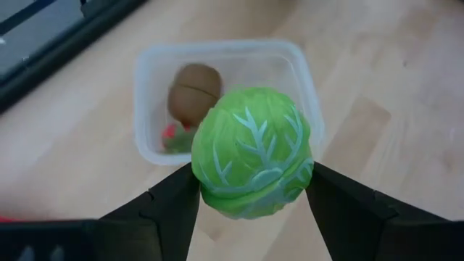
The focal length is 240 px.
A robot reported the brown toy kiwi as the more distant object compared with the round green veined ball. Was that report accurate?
yes
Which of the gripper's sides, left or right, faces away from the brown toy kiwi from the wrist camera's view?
right
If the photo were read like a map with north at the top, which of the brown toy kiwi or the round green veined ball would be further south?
the round green veined ball
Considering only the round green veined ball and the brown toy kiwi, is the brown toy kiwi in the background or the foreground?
the background
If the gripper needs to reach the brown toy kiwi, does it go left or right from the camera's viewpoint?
left
